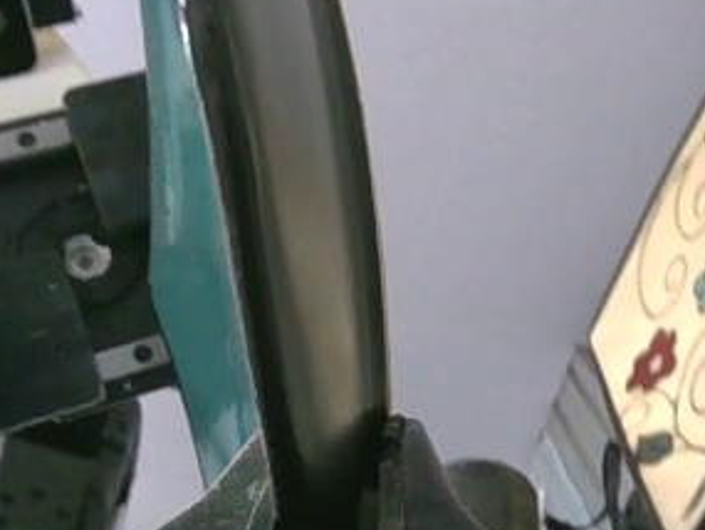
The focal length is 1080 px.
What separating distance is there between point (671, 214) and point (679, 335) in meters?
0.081

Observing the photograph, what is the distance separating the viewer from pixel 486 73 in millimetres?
734

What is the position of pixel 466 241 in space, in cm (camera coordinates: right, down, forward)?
(8.1, -1.6, 76.2)

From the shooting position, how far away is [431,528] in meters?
0.098

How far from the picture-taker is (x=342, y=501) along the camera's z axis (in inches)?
4.45

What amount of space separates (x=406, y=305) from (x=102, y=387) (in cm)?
46.7

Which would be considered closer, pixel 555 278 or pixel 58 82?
pixel 58 82

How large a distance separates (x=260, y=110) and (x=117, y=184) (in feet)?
0.834

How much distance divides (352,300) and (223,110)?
35 millimetres

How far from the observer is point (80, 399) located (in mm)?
316

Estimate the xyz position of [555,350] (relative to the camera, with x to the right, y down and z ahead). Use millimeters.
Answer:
(149, 63, 783)

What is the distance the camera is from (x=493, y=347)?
0.781m

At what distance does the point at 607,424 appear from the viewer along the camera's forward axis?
0.685m

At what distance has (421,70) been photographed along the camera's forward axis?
0.732 meters

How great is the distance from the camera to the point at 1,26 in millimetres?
355

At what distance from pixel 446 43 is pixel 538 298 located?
0.631 ft

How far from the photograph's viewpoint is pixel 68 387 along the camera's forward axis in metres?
0.316

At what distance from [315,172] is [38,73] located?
0.917 ft

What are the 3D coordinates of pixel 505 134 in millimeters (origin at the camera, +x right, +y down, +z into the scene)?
(107, -89, 744)
